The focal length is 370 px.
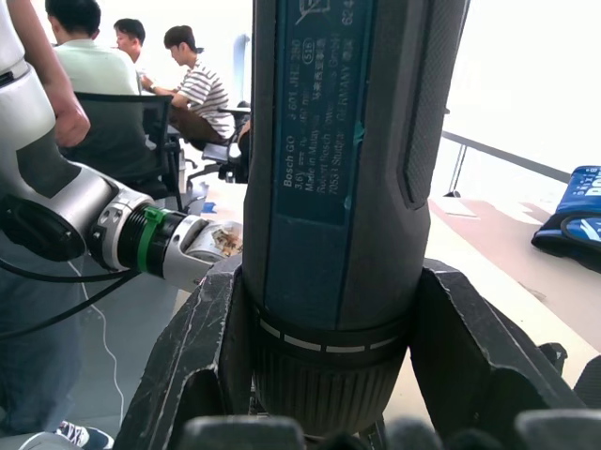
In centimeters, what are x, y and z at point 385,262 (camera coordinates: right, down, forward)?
(1.5, 0.7, 6.7)

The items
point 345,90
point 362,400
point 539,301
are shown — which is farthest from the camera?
point 539,301

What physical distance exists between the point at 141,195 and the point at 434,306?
0.294 m

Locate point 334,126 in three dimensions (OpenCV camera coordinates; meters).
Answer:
(0.005, -0.016, 0.060)

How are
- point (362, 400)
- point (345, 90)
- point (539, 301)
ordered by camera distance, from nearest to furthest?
point (345, 90) → point (362, 400) → point (539, 301)

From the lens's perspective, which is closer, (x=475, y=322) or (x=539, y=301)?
(x=475, y=322)

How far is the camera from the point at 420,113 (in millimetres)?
60

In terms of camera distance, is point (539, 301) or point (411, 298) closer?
point (411, 298)

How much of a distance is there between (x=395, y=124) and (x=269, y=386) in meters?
0.063

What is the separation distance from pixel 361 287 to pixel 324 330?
1.2 centimetres

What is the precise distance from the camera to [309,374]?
0.252 ft

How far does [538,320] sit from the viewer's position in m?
0.366

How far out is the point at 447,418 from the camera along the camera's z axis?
0.225 ft

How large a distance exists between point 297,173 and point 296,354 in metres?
0.037

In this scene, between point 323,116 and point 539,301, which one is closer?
point 323,116

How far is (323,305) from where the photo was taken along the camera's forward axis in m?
0.070

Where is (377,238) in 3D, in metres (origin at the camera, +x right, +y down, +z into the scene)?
(0.013, 0.003, 0.065)

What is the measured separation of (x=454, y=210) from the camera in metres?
0.670

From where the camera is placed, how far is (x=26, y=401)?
739mm

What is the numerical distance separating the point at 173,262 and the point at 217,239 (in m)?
0.037

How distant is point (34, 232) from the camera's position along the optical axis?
264mm

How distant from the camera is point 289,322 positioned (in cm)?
7.3

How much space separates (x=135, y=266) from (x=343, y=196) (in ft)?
0.899
